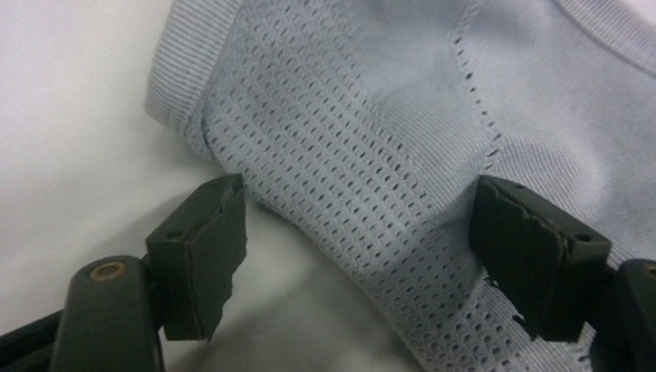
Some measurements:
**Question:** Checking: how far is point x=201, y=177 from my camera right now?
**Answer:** It's roughly 9.9 cm from the lens.

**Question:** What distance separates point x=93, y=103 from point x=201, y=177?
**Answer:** I'd say 4.6 cm.

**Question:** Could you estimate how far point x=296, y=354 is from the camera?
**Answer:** The camera is 9.8 cm from point x=296, y=354.

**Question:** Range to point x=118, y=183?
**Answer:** I'd say 10.1 cm.

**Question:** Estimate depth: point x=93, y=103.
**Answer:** Roughly 10.7 cm.

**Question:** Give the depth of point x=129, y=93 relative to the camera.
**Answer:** I'd say 11.0 cm.

